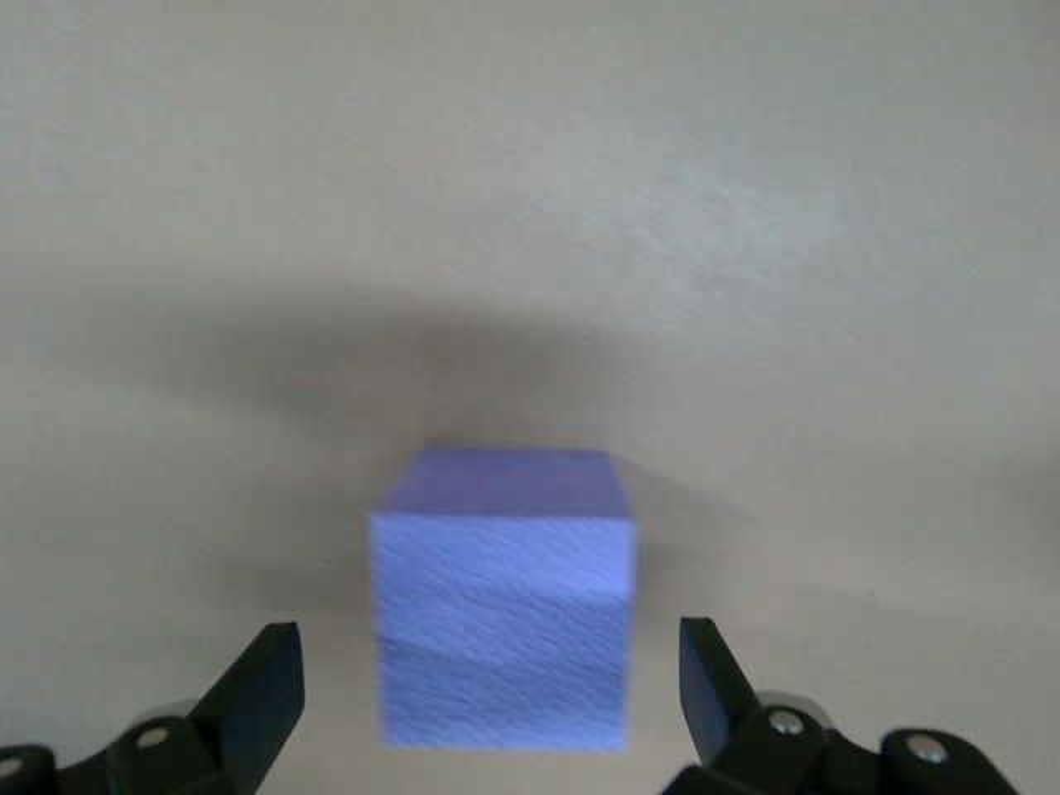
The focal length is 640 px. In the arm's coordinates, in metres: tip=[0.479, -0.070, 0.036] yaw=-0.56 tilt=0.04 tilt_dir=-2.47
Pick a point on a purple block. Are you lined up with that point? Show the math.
Purple block: pixel (505, 597)
Where the gripper would land: (491, 633)
Gap right in the picture ≈ 0.004 m
Gap up in the picture ≈ 0.018 m
Picture right, in the arm's axes = (cos(yaw), sin(yaw)) = (cos(-0.56), sin(-0.56)) = (0.847, -0.531)
Picture up, in the arm's axes = (-sin(yaw), cos(yaw)) = (0.531, 0.847)
Move = gap right × picture right + gap up × picture up = 0.004 × (0.847, -0.531) + 0.018 × (0.531, 0.847) = (0.013, 0.013) m
Goal = tip + move = (0.479, -0.070) + (0.013, 0.013) = (0.492, -0.057) m
Length of the move = √(0.013² + 0.013²) = 0.018 m
Lined up (within 0.02 m)? 0.018 < 0.02, so yes
